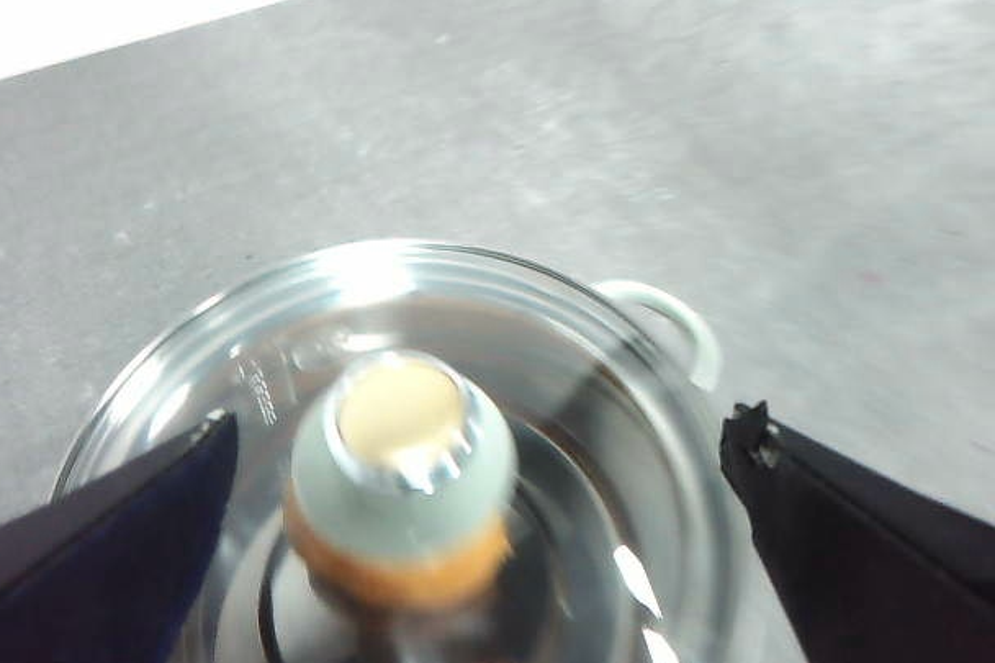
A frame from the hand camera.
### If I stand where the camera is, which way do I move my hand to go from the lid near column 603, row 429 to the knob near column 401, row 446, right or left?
Left.

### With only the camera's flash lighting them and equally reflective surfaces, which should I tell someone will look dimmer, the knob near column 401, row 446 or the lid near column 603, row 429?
The lid.

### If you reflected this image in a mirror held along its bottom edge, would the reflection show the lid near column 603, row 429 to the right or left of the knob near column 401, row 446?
Right.

